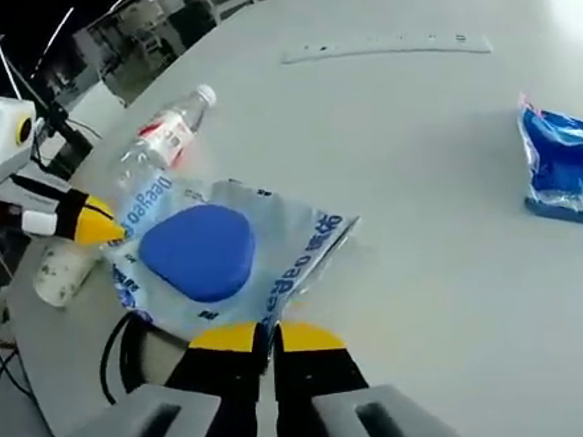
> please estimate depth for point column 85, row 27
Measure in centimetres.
318.7 centimetres.
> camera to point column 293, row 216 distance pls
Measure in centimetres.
18.3 centimetres.
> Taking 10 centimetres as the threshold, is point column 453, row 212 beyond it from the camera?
Yes.
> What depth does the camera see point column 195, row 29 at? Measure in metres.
2.823 metres.
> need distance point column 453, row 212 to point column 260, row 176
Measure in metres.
0.159 metres.
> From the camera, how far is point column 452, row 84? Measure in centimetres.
21.9 centimetres.
